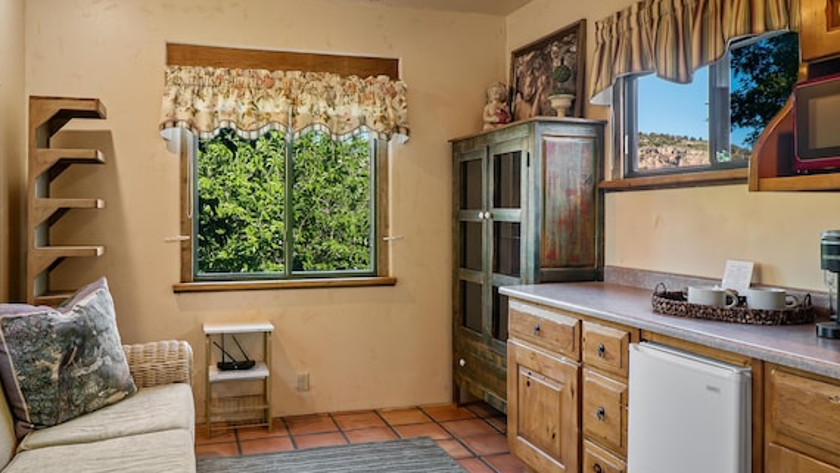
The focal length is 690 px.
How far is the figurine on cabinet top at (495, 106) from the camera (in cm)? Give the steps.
Endpoints: (492, 83), (498, 127)
Physical size ≈ 28.1 cm
Size in the image = √((498 - 492)² + (127 - 83)²) = 44 px
Distance from the camera = focal length × physical size / size in the image = 690 × 28.1 / 44 = 440.7 cm
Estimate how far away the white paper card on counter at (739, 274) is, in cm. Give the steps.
Endpoints: (746, 260), (738, 293)
Physical size ≈ 13.5 cm
Size in the image = √((746 - 738)² + (293 - 260)²) = 34 px
Distance from the camera = focal length × physical size / size in the image = 690 × 13.5 / 34 = 274.0 cm
